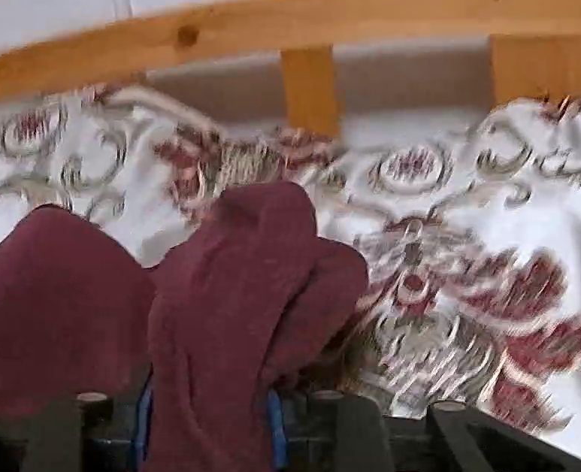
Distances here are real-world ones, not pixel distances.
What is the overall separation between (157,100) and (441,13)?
0.916ft

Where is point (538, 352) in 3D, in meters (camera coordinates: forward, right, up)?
(0.238, 0.116, -0.053)

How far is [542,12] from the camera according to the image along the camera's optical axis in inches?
16.75

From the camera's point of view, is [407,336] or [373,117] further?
[373,117]

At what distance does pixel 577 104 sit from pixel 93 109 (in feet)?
1.396

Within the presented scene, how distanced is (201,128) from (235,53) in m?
0.078

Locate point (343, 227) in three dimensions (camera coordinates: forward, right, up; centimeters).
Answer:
(35.3, 3.4, 0.5)

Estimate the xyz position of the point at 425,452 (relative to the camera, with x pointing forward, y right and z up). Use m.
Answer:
(0.086, 0.023, -0.035)

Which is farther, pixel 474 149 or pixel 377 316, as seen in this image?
pixel 474 149

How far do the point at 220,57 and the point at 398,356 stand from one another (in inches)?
13.67

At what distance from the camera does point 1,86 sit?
1.782 feet

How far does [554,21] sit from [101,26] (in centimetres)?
43.0

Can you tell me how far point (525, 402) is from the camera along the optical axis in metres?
0.226

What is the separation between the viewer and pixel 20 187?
1.390 ft

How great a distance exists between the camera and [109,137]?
476 millimetres

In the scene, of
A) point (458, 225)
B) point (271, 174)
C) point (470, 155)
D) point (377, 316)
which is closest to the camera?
point (377, 316)

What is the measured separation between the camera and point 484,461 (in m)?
0.074

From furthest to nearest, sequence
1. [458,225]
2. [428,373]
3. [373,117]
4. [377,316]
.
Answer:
[373,117]
[458,225]
[377,316]
[428,373]

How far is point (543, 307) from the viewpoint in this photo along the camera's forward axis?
0.250 m

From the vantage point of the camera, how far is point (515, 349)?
0.242m

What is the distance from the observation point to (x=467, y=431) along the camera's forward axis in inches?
3.36

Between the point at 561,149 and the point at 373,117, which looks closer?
the point at 561,149

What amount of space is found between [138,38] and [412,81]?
262mm
